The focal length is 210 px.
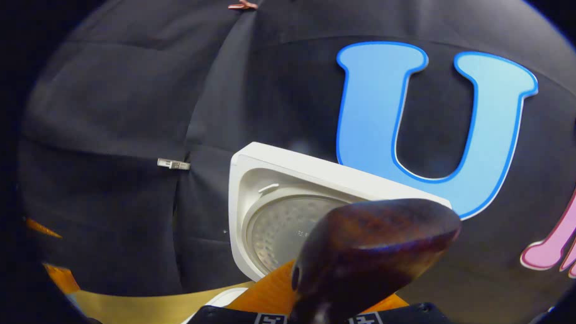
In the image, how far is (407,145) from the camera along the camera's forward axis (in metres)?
0.25

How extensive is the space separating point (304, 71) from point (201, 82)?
0.33m

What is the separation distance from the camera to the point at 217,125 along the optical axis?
0.53 metres

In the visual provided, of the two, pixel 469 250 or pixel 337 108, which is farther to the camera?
pixel 337 108

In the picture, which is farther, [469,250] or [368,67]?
[368,67]

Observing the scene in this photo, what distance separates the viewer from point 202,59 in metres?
0.48

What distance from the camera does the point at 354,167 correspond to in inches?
12.26

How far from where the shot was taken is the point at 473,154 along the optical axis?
17.4cm

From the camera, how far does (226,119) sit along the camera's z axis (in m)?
0.52

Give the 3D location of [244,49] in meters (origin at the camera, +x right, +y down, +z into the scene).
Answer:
(-0.126, -0.349, 0.468)

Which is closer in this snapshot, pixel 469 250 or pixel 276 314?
pixel 276 314

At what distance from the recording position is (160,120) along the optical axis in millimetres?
460

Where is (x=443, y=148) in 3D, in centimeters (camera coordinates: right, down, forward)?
(19.8, -2.4, 20.6)

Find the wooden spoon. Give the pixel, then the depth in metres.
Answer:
[374,251], 0.040 metres

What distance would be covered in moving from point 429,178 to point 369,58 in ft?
0.75

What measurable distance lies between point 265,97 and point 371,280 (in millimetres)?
456

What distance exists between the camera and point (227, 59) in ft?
1.61

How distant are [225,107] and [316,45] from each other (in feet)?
0.98
